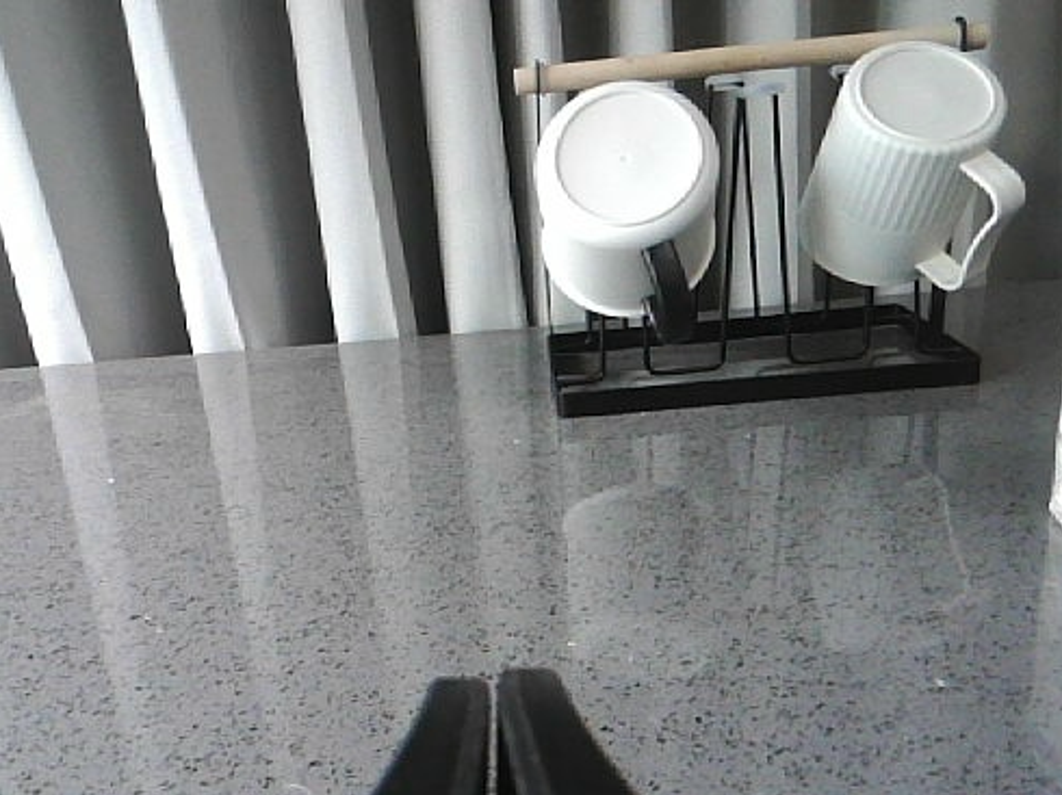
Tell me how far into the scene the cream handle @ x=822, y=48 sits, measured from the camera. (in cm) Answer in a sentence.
From the lens, the cream handle @ x=822, y=48 is about 56.1 centimetres away.
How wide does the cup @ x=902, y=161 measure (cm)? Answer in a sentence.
The breadth of the cup @ x=902, y=161 is about 9.8 centimetres.
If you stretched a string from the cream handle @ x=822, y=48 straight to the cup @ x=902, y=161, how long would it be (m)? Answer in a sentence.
The distance of the cream handle @ x=822, y=48 from the cup @ x=902, y=161 is about 0.101 metres.
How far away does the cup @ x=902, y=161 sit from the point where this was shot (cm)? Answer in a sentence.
The camera is separated from the cup @ x=902, y=161 by 49.9 centimetres.
